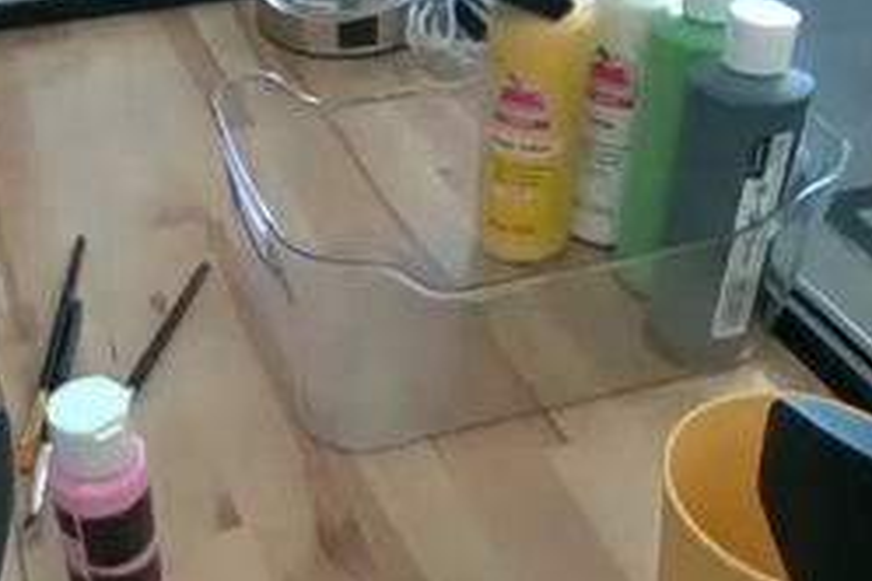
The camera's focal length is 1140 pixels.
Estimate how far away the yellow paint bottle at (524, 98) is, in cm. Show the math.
Physical size: about 4.5 cm
Endpoints: (488, 97), (582, 102)
Size in pixels = sqrt((582 - 488)^2 + (102 - 97)^2) = 94 px
Distance = focal length * physical size / size in pixels = 1140 * 4.5 / 94 = 54.6 cm
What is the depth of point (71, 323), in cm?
55.6
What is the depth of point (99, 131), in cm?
72.0
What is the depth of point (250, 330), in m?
0.555
